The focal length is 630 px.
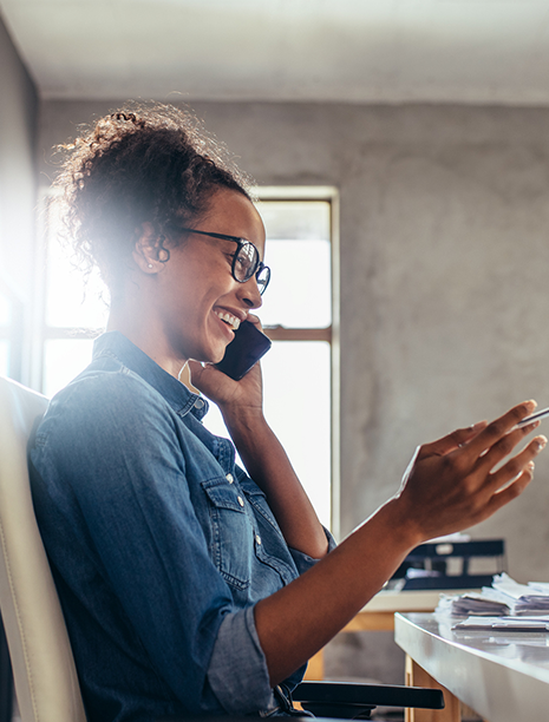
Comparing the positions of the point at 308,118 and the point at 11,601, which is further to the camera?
the point at 308,118

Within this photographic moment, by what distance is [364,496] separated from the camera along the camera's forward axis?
10.1 feet

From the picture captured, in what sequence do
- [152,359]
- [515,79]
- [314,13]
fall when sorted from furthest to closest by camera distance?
[515,79], [314,13], [152,359]

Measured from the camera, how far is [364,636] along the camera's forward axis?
9.65 feet

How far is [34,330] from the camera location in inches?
124

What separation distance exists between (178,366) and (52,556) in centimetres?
34

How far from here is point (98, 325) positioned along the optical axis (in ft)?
3.87

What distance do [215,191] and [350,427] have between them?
7.48 ft

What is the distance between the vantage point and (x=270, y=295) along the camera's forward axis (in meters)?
3.34

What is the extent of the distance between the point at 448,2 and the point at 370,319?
146 cm

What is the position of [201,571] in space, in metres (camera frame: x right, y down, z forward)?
(-0.07, 0.20, 0.60)

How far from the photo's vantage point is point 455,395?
3180 millimetres

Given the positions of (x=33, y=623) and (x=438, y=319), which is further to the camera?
(x=438, y=319)

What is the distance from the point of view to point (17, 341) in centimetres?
294

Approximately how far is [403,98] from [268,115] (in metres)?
0.73

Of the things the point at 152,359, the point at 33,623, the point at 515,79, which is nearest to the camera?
the point at 33,623

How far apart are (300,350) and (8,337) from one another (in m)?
1.42

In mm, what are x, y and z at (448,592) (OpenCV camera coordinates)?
(643, 860, 2324)

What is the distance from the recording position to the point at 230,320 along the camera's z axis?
0.99m

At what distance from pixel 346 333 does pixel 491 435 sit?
8.42ft

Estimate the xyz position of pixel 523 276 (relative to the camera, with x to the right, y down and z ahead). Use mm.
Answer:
(1300, -441, 3273)

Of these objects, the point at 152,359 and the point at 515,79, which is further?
the point at 515,79

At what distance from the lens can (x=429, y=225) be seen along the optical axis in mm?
3283
